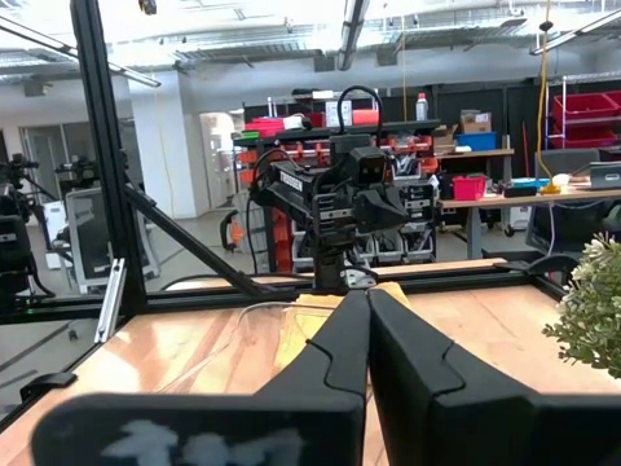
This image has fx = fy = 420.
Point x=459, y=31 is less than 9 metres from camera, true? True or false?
true

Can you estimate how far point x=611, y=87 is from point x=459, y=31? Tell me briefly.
Best guess: 1.68 metres.

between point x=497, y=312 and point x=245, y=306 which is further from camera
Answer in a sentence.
It would be point x=245, y=306.

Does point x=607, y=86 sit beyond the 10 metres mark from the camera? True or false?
false

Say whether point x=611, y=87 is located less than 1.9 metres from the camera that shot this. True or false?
false

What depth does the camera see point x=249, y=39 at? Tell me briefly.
Maybe 4.59 metres.

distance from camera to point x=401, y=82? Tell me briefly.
About 4.56 metres.

